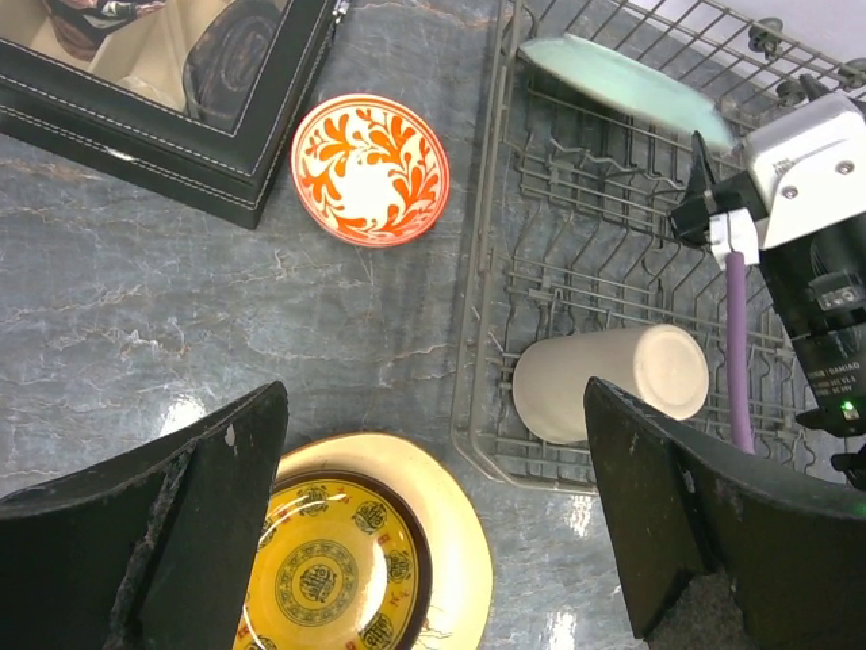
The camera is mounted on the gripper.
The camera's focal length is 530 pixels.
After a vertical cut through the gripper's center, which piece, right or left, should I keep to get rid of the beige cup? left
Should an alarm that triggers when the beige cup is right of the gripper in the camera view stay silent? no
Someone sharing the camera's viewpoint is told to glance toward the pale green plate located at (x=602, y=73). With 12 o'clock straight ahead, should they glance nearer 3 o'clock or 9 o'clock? 3 o'clock
